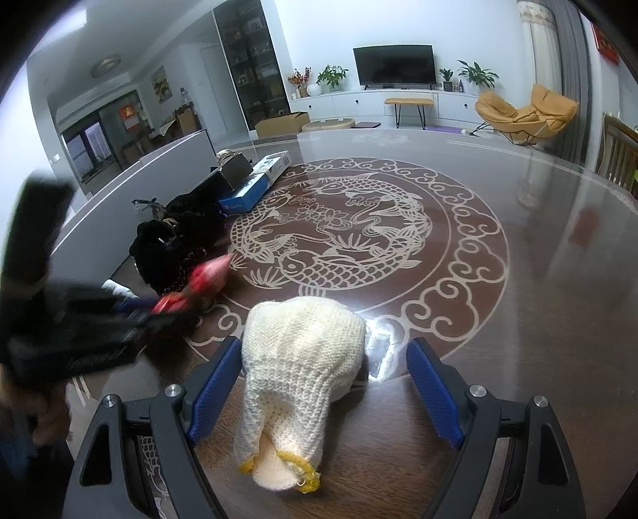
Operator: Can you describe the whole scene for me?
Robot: A shiny dark table with an ornate circular pattern fills much of the view, with a cream knitted item, a blue and white box and a dark bundle on it. A black gripper with blue pads reaches in from the bottom, and another dark device is blurred at the left. Behind the table is a white-walled room with a television on a white cabinet, potted plants and a tan lounge chair.
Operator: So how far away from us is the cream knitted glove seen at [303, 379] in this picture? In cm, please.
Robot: 9.9 cm.
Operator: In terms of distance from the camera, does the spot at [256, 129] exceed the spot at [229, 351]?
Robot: Yes.
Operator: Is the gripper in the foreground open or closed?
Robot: It is open.
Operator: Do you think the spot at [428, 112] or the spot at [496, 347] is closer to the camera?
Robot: The spot at [496, 347].
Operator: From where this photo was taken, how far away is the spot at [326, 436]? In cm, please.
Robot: 10.7 cm.
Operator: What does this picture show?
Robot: A gripper with blue pads is held over a polished brown table with a cream knitted glove on it, in a bright living space.
